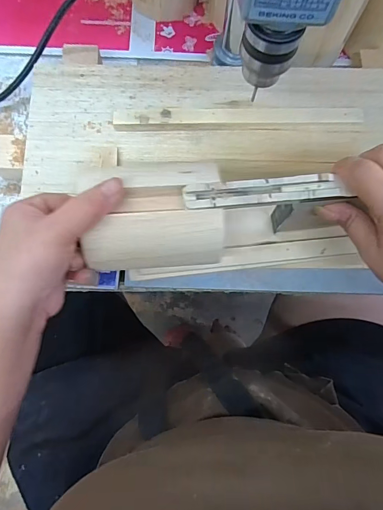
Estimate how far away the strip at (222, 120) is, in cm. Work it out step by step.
Edges: (112, 119), (363, 119)
True span ≈ 24.8 cm
Span in the image = 363 - 112 = 251 px
Focal length ≈ 370 px
Distance from the camera = focal length · true span / span in the image = 370 · 24.8 / 251 = 36.6 cm
